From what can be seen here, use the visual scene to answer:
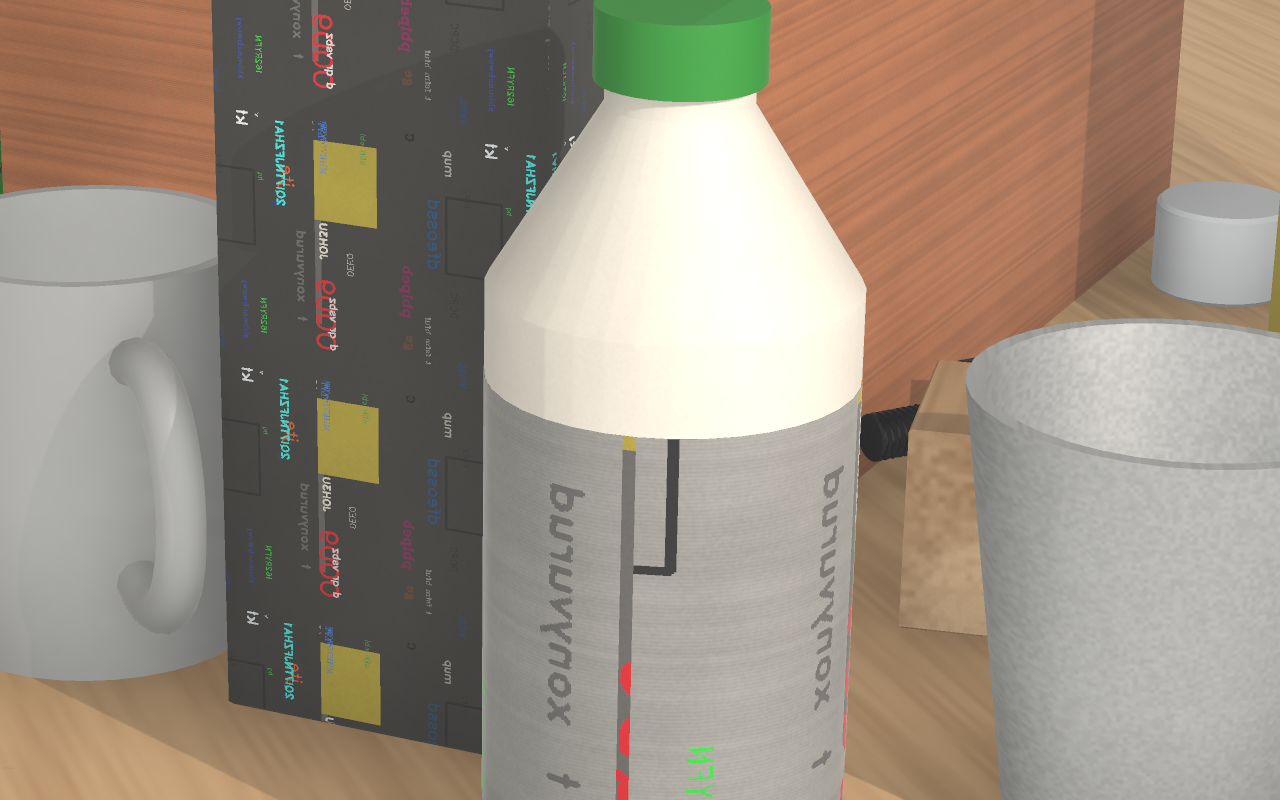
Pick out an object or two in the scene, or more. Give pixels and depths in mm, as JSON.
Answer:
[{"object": "cylinder", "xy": [1216, 243], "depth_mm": 927}]

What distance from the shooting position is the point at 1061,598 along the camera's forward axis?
59.9 cm

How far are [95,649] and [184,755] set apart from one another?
41 millimetres

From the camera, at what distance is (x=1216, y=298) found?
3.058 ft

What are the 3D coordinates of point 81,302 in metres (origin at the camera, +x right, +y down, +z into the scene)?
(-0.110, -0.019, 0.665)

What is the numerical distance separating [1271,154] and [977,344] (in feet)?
0.809

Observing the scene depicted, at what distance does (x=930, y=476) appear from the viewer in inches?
28.08

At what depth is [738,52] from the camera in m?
0.559

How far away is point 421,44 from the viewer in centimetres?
62.0

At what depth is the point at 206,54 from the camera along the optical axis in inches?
30.48

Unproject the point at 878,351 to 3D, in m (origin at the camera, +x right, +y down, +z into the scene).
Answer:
(0.057, -0.012, 0.805)

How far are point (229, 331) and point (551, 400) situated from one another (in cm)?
11.2

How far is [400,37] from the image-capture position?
0.621 metres

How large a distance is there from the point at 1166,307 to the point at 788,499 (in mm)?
384

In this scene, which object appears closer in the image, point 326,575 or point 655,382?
point 655,382

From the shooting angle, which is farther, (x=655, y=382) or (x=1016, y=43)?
(x=1016, y=43)

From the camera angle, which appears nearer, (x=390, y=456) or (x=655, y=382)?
(x=655, y=382)

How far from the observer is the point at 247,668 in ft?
2.231
